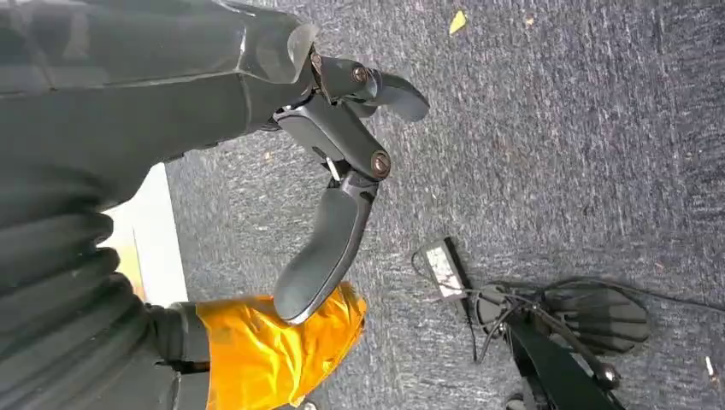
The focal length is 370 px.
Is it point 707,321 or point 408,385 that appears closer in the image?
point 707,321

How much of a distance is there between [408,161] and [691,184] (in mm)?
410

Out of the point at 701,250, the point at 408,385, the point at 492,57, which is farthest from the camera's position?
the point at 408,385

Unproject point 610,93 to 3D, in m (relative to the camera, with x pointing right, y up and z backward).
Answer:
(0.330, 0.155, -0.495)

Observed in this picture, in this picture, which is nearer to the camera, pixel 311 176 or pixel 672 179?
pixel 672 179

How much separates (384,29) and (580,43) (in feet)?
1.096

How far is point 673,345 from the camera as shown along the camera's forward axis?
486 mm

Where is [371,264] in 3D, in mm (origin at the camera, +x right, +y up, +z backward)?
(6, -121, -769)

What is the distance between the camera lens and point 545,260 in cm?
57.0

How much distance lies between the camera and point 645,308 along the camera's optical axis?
0.498 m

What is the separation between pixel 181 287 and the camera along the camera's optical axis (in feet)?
4.108

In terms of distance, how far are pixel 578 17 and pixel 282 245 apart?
76.6 centimetres

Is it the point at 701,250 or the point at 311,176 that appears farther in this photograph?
the point at 311,176

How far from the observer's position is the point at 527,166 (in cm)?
56.9

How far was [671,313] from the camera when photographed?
0.483m

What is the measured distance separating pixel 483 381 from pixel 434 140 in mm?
442

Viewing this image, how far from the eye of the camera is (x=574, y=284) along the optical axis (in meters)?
0.541

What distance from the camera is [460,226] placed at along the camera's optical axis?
647 mm

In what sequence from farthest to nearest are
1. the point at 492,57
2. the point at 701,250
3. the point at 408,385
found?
the point at 408,385, the point at 492,57, the point at 701,250

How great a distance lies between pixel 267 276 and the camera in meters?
0.995

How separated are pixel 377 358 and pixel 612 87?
652mm

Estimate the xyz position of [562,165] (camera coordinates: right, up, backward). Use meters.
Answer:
(0.288, 0.062, -0.540)

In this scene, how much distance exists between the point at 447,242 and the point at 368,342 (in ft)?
1.001
